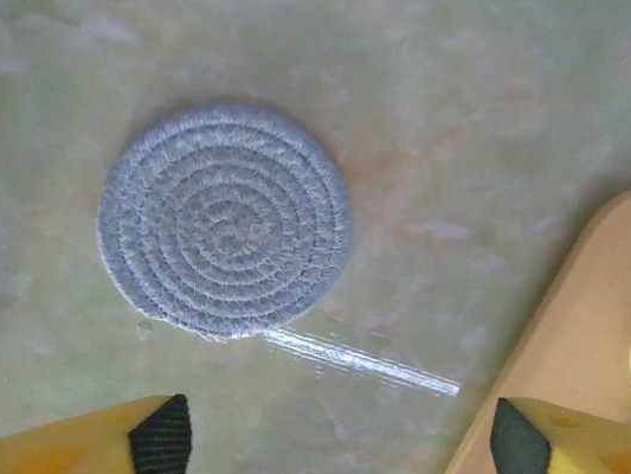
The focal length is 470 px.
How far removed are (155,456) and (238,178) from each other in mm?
137

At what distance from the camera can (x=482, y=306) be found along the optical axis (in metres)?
0.228

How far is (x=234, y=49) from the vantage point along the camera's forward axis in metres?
0.187

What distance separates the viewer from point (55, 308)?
21.6 centimetres

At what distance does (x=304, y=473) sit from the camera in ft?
0.832

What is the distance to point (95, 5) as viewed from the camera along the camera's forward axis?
0.590 ft

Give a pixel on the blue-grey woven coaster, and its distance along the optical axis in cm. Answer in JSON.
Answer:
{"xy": [225, 219], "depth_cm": 20.7}

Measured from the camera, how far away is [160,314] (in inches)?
8.58

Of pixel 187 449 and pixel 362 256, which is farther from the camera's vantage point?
pixel 362 256

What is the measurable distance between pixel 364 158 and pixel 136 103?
9.6 centimetres

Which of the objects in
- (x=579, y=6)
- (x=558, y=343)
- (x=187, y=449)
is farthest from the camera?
(x=558, y=343)

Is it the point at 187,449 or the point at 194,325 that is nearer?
the point at 187,449

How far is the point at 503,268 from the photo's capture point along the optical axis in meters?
0.222

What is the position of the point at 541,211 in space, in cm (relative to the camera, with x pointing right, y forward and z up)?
(10.7, 21.5, 1.2)

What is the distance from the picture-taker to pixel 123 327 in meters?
0.221

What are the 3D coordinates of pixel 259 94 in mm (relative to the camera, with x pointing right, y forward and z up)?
(-23, 193, 58)

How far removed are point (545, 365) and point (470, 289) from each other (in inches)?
2.42

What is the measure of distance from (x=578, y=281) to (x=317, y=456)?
0.163 meters
